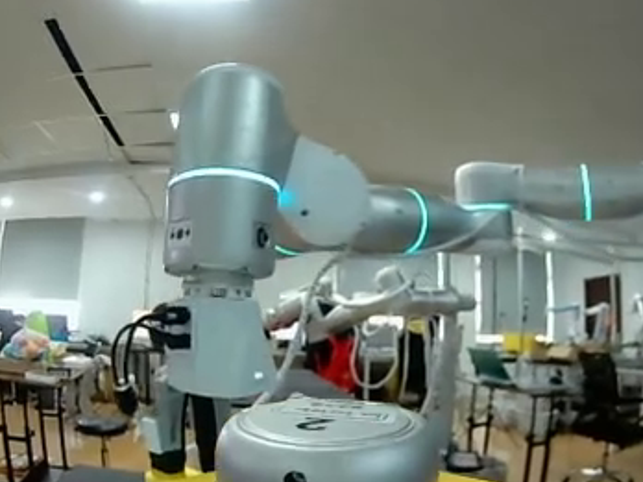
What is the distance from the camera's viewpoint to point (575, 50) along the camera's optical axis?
5.978ft

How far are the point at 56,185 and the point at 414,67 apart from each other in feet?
12.351

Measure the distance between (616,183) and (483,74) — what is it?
2.152 metres

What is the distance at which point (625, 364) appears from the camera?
2986mm

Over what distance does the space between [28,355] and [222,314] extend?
1.971m

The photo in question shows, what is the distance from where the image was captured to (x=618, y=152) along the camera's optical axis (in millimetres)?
2861

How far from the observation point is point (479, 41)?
6.519ft

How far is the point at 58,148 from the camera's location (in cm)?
311.1

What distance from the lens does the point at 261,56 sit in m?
2.286

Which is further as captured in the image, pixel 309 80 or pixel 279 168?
pixel 309 80

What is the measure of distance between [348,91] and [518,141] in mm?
1588

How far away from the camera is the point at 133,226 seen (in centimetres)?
446.4

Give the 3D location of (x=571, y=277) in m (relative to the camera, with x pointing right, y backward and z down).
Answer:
(3.526, -4.710, 0.387)

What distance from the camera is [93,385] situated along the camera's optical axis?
284.4cm

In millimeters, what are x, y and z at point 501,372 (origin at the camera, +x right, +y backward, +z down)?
(1097, -2094, 764)

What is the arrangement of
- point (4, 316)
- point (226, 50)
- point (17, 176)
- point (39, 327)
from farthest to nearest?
point (4, 316)
point (17, 176)
point (226, 50)
point (39, 327)

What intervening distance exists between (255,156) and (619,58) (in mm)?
2620

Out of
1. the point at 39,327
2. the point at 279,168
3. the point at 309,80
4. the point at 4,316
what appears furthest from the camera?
the point at 4,316

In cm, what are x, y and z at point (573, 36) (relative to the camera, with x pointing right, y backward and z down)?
(141.5, -170.4, -127.9)

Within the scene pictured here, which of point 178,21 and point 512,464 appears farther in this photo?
point 512,464

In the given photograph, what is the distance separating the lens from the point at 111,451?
226.0 cm

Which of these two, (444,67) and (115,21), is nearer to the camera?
(115,21)

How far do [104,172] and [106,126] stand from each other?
0.820m
